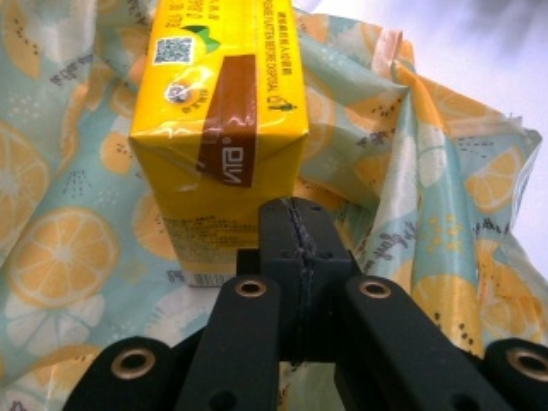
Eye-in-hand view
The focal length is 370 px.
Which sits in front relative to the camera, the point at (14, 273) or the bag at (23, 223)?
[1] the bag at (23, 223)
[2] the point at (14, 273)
1
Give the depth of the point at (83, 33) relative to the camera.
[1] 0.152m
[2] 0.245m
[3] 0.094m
1
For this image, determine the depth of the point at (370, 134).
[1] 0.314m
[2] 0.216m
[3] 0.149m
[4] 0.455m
3
